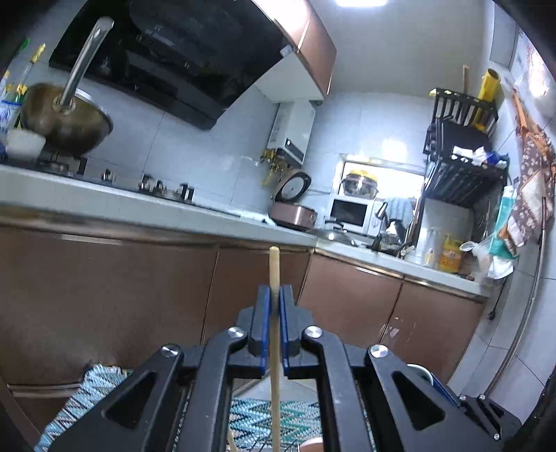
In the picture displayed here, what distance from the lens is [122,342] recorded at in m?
0.304

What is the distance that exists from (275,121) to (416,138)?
1.098m

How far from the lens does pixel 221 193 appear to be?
118.2 centimetres

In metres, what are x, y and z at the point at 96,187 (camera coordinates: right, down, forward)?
(-0.271, -0.071, 0.233)

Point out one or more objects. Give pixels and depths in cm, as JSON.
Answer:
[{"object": "teal zigzag woven mat", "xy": [257, 417], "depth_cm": 28.1}, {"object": "brown cabinet doors", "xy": [138, 298], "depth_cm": 33.1}]

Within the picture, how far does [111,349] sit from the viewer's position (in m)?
0.280

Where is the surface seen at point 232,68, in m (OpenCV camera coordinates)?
(-0.179, -0.699, 0.686)

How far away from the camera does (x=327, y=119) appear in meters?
1.618

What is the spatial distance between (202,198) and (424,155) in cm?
155.5

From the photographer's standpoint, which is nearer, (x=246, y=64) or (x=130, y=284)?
(x=130, y=284)

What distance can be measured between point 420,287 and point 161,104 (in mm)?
1342

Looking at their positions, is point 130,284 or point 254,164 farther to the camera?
point 254,164

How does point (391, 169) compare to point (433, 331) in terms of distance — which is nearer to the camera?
point (433, 331)

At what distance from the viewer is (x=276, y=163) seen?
1.450 meters

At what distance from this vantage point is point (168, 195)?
609mm

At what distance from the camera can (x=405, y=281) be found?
0.769 meters

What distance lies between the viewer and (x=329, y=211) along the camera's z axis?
153.3 centimetres

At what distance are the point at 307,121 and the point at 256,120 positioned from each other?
450mm
